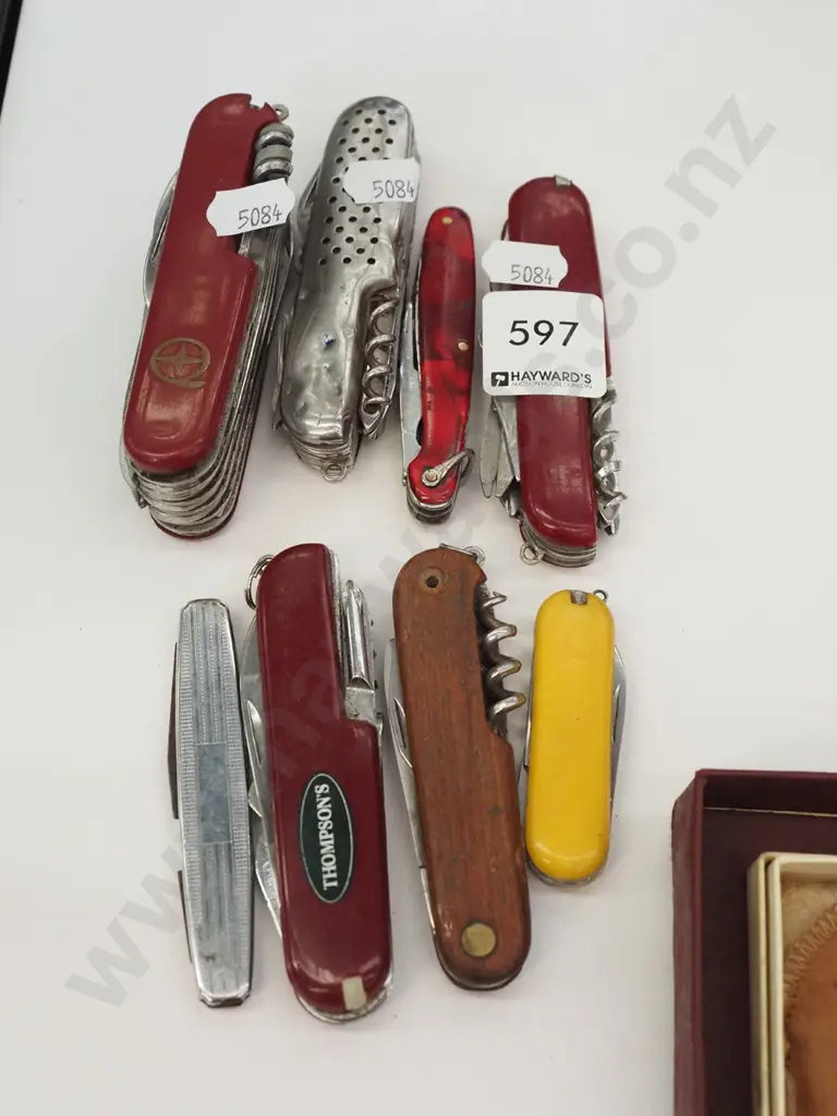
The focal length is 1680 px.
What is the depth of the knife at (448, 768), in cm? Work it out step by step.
Edge pixels: (451, 547), (462, 989)
True size parallel to the image plane ≈ 8.5 cm
Apparent size = √((462 − 451)² + (989 − 547)²) = 442 px
Distance from the camera = focal length × true size ÷ apparent size = 1680 × 8.5 ÷ 442 = 32.3 cm
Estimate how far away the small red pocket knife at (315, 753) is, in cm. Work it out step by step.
Edge pixels: (294, 546), (345, 1023)
True size parallel to the image plane ≈ 9.2 cm
Apparent size = √((345 − 294)² + (1023 − 546)²) = 480 px
Distance from the camera = focal length × true size ÷ apparent size = 1680 × 9.2 ÷ 480 = 32.2 cm
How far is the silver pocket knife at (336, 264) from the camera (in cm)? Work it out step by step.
Edge pixels: (368, 97), (327, 480)
True size parallel to the image plane ≈ 8.4 cm
Apparent size = √((368 − 327)² + (480 − 97)²) = 385 px
Distance from the camera = focal length × true size ÷ apparent size = 1680 × 8.4 ÷ 385 = 36.7 cm
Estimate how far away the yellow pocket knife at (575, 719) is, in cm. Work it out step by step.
Edge pixels: (584, 591), (564, 886)
True size parallel to the image plane ≈ 5.8 cm
Apparent size = √((584 − 564)² + (886 − 591)²) = 296 px
Distance from the camera = focal length × true size ÷ apparent size = 1680 × 5.8 ÷ 296 = 32.9 cm
